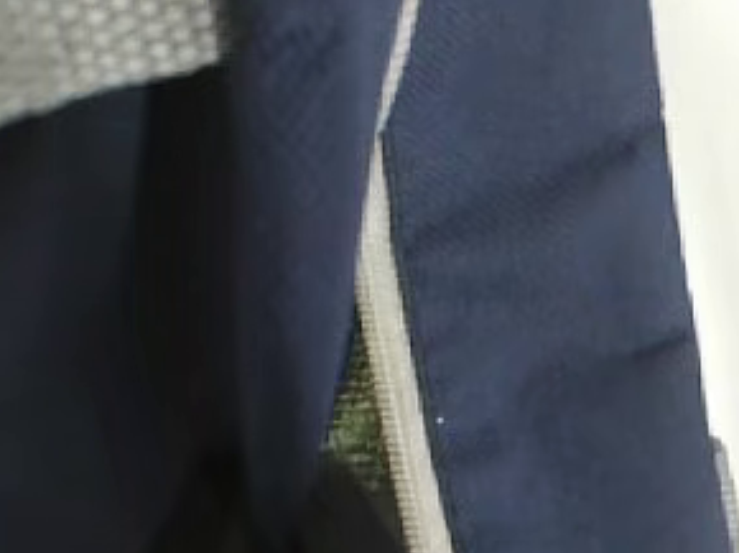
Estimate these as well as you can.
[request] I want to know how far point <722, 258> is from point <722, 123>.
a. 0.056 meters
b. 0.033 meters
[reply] a.
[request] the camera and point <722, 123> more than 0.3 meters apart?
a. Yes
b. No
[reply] a.
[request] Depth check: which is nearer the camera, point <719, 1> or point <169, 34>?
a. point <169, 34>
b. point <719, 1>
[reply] a.
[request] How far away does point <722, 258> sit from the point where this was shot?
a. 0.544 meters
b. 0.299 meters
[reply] a.
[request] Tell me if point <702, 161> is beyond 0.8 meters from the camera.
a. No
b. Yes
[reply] a.
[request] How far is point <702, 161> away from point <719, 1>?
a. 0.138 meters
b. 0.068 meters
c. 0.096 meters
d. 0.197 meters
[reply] b.
